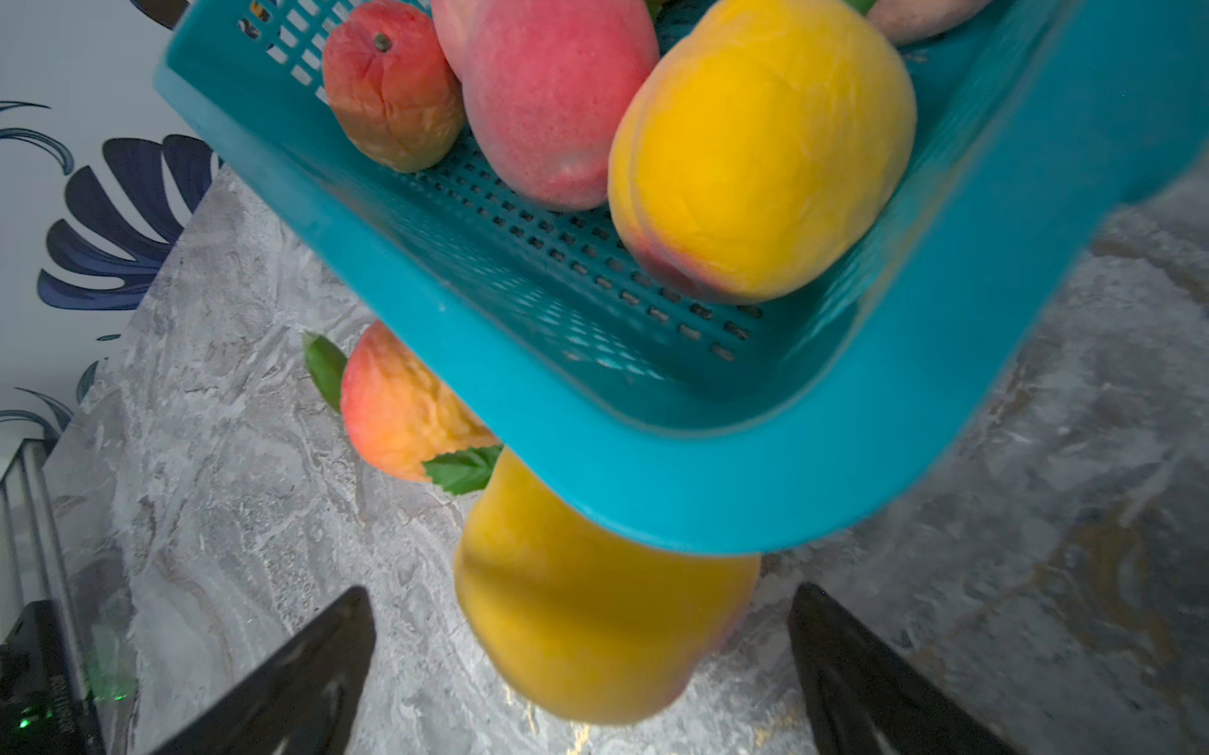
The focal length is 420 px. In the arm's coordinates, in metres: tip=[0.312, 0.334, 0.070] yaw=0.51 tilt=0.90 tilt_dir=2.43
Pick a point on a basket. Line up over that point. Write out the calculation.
Basket: at (724, 428)
Spot straight below the gripper: (588, 610)
Gap right in the picture ≈ 0.036 m
Gap up in the picture ≈ 0.026 m
Picture right, in the arm's axes = (cos(yaw), sin(yaw)) = (cos(0.51), sin(0.51)) = (0.873, 0.488)
Picture up, in the arm's axes = (-sin(yaw), cos(yaw)) = (-0.488, 0.873)
Move = gap right × picture right + gap up × picture up = 0.036 × (0.873, 0.488) + 0.026 × (-0.488, 0.873) = (0.019, 0.040) m
Goal = tip + move = (0.312, 0.334) + (0.019, 0.040) = (0.331, 0.374) m
Distance to move = √(0.019² + 0.040²) = 0.044 m
Lined up to begin with (within 0.02 m)? 0.044 ≥ 0.02, so no
